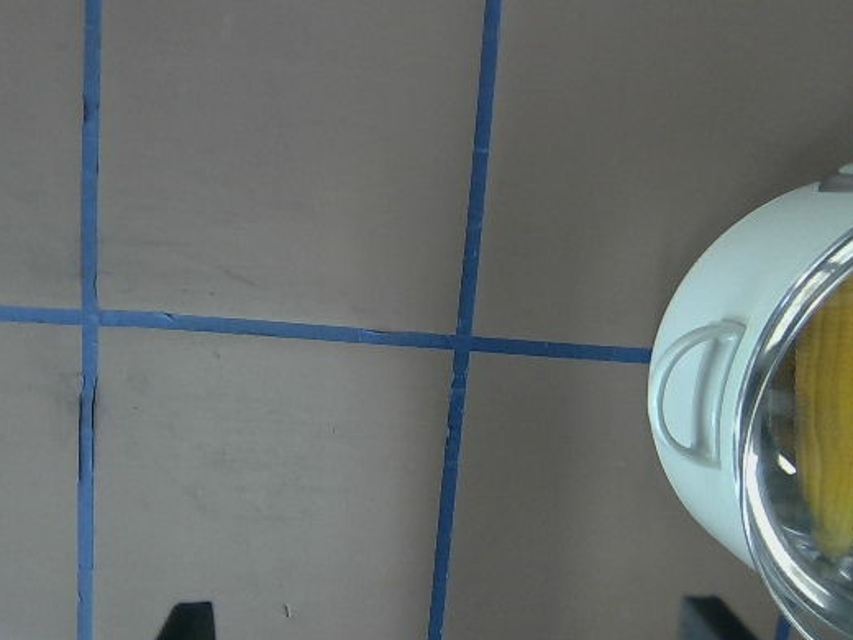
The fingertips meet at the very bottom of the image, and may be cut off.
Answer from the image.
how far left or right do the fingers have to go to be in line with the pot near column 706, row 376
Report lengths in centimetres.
Just about 15.1 centimetres to the right.

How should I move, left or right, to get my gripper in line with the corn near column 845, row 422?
Going by the photo, right.

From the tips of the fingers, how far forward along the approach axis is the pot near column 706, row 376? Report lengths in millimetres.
I'd say 225 millimetres.

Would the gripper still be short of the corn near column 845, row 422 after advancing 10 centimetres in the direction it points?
Yes

